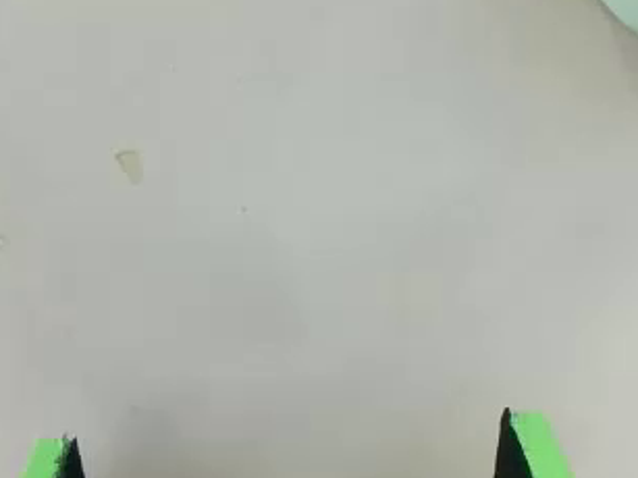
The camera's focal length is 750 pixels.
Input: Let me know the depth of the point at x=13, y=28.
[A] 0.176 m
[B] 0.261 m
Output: B
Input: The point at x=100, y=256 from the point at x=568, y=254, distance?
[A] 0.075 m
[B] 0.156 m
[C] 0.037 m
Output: B
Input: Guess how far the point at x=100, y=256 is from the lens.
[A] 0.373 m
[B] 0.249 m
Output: B
